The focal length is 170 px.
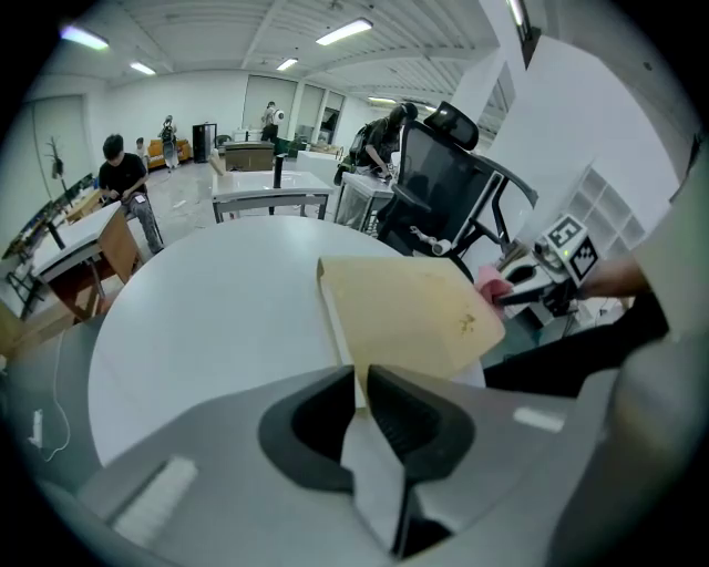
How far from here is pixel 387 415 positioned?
0.08 m

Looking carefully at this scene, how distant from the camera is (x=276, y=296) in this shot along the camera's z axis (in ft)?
0.64

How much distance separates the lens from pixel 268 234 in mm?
265

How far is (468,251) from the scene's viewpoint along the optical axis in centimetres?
120.4

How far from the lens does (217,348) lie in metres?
0.14

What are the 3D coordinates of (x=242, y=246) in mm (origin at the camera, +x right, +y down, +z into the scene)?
(-186, -57, 229)

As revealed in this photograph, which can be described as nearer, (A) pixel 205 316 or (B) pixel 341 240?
(A) pixel 205 316

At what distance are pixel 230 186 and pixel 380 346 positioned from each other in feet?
3.40

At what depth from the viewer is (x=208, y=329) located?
0.14 m

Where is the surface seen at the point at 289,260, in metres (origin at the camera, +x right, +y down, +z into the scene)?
(-0.106, -0.033, 0.240)

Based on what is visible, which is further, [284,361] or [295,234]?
[295,234]

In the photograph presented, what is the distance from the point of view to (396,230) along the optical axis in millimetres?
923

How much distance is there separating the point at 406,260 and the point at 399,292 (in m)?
0.07

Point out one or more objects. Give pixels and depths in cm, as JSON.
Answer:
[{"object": "tan rectangular book", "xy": [415, 316], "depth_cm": 16.2}]

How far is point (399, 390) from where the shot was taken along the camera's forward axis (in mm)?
71

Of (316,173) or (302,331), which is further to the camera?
(316,173)

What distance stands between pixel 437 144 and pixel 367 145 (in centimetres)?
96.9

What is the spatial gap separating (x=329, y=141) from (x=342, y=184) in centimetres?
564.0
